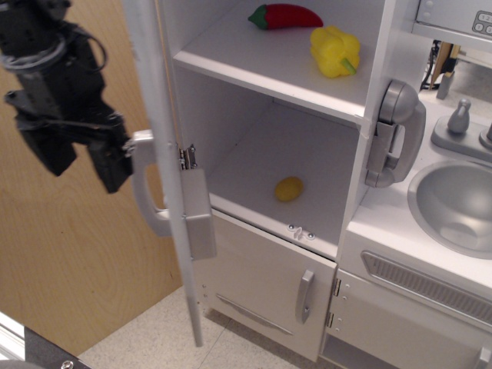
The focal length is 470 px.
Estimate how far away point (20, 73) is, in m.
0.29
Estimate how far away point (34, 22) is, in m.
0.27
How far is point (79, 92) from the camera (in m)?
0.32
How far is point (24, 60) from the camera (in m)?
0.28
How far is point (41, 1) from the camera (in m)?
0.26
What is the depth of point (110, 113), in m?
0.31
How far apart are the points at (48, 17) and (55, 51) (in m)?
0.02
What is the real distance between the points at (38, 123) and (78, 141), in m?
0.04
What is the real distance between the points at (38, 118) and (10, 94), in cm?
2.4
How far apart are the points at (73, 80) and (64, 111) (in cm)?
2.2
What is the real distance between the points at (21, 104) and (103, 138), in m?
0.07
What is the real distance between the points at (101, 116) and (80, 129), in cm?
3.2
